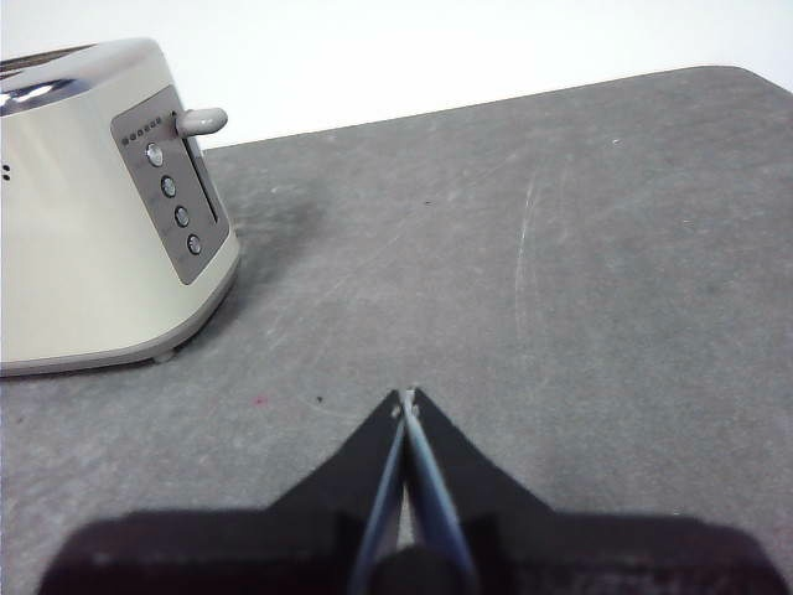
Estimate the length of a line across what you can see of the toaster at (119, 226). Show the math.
True size ~ 19.8 cm
Edges: (119, 41), (119, 362)
Size in the image = 362 - 41 = 321 px
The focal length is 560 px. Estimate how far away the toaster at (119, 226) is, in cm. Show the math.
Distance from the camera = focal length * true size / size in the image = 560 * 19.8 / 321 = 34.5 cm
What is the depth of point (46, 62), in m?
0.345
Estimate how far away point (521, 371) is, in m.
0.306
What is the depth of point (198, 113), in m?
0.362
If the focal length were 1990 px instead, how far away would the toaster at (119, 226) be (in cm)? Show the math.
Distance from the camera = focal length * true size / size in the image = 1990 * 19.8 / 321 = 122.7 cm
